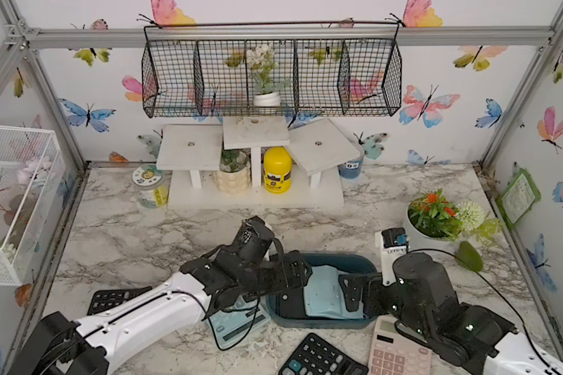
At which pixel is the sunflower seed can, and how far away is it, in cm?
(151, 184), 107.7 cm
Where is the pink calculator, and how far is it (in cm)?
(398, 364), 85.6 cm
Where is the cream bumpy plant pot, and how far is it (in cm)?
(234, 171), 112.4 cm
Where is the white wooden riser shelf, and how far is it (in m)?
(198, 188), 1.154 m
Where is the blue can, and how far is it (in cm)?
(348, 170), 117.9 cm
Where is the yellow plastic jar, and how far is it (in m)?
(277, 160), 1.077 m
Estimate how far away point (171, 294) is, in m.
0.553
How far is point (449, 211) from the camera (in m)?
0.917
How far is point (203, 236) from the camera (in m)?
1.078
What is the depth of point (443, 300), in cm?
58.7
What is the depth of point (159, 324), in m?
0.523
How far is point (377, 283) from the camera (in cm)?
70.0
